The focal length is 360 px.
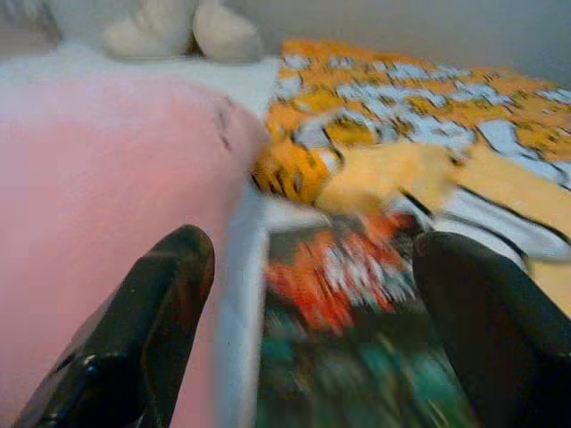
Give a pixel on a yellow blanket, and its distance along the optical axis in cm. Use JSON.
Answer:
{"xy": [427, 117], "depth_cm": 66.5}

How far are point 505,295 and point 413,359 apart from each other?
0.588 feet

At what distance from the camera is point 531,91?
2.850 feet

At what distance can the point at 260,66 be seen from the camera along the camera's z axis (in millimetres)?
1000

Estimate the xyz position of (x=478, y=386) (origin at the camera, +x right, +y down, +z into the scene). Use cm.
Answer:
(3.9, 3.6, 7.4)

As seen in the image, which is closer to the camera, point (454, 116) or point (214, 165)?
point (214, 165)

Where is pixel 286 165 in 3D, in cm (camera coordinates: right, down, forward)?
(0.1, -5.4, 43.5)

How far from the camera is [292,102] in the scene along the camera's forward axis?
71.5cm

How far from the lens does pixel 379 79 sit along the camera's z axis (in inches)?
35.12

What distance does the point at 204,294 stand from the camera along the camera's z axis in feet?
0.326

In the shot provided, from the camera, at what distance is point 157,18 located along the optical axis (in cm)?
98.4

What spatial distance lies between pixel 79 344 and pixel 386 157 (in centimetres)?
37.9

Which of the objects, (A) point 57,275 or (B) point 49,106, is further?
(B) point 49,106

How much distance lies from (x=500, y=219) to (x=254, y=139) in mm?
244

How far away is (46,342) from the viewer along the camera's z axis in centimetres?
15.5

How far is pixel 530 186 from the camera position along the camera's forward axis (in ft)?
1.145

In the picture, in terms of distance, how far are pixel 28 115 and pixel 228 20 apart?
0.839m

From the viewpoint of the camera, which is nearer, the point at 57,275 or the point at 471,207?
the point at 57,275
